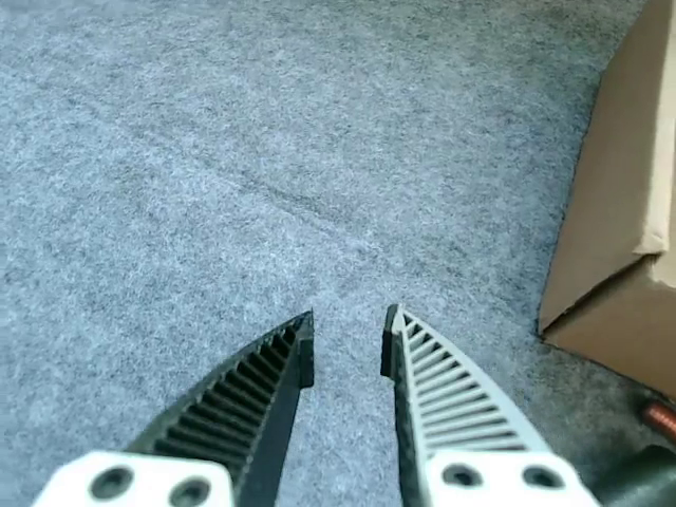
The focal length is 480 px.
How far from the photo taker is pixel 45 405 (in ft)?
0.496

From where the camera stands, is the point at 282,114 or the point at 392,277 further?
the point at 282,114

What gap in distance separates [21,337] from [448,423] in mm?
147

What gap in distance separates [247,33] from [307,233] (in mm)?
125

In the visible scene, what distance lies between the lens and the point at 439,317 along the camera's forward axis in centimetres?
17.5

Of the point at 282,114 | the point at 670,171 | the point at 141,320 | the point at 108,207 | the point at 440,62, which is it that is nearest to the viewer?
the point at 670,171

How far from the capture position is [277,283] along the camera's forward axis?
17.8 centimetres

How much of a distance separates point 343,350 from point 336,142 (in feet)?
0.319

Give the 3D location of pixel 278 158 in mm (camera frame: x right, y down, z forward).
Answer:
(-26, -41, 208)

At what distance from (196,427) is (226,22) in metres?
0.224

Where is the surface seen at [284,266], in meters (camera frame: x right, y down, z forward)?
(-0.020, 0.005, 0.182)

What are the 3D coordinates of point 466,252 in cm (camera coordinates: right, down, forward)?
(5.1, 0.0, 19.1)

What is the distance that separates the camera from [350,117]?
0.734 ft

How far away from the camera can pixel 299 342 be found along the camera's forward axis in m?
0.118

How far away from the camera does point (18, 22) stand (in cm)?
23.8

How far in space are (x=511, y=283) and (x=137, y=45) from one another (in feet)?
0.680

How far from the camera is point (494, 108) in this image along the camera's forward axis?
235 millimetres

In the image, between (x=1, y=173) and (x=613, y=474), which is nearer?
(x=613, y=474)

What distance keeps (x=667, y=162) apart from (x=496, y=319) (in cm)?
7.4

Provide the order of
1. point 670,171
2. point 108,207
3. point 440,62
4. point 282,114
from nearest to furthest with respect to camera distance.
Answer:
point 670,171
point 108,207
point 282,114
point 440,62

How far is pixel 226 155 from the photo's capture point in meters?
0.207

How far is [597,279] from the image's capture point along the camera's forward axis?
0.140 meters

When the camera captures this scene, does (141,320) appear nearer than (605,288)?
No
